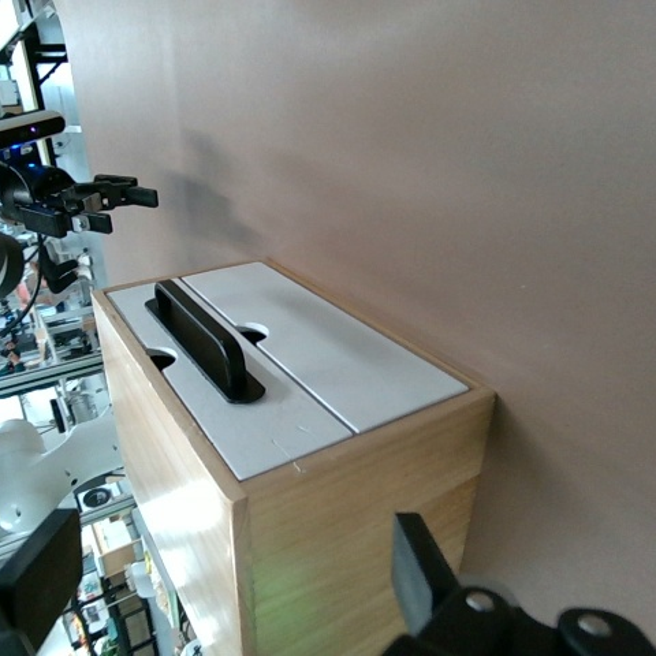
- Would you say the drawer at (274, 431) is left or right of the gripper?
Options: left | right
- right
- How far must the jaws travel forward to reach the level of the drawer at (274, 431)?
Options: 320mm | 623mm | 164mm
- 164mm
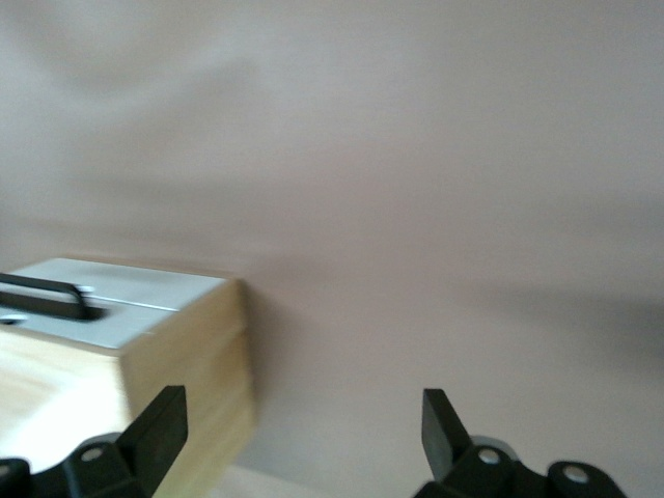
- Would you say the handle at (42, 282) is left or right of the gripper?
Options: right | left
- left
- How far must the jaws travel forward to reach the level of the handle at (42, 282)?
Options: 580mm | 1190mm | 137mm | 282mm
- 282mm
